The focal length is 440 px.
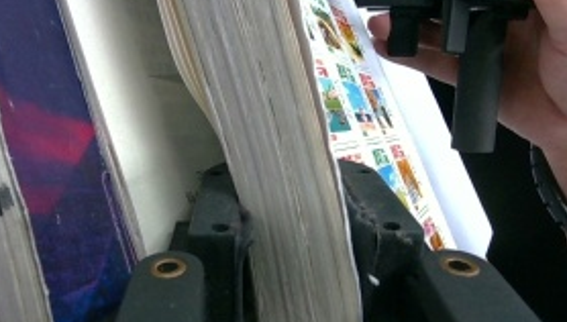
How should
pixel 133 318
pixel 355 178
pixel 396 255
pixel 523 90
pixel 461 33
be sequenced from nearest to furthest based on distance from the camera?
pixel 133 318
pixel 396 255
pixel 355 178
pixel 461 33
pixel 523 90

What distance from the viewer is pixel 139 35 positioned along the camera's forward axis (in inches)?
4.19

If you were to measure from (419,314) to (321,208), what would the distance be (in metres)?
0.03

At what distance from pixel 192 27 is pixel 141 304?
0.06 m

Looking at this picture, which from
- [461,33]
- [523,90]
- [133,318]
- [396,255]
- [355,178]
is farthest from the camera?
[523,90]

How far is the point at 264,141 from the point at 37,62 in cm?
5.3

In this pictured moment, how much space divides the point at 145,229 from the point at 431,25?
0.23m

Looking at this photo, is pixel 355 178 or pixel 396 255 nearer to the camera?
pixel 396 255

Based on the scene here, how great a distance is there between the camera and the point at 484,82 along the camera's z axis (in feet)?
0.81

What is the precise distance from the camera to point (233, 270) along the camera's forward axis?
0.08 metres

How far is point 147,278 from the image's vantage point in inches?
2.65

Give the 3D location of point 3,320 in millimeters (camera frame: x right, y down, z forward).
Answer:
(-51, 29, 76)

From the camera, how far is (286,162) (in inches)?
3.46

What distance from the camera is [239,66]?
0.09m

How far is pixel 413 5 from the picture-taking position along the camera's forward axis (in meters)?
0.24

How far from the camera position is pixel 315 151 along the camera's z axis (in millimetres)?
86

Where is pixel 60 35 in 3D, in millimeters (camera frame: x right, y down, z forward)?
(-53, -30, 100)

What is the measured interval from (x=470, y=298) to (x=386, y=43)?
9.34 inches

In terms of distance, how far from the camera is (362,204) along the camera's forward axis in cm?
8.9

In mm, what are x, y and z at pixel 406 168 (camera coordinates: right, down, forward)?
(71, 4, 263)

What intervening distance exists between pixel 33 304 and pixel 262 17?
0.07m

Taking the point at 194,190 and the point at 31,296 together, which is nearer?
the point at 31,296

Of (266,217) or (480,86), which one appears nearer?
(266,217)
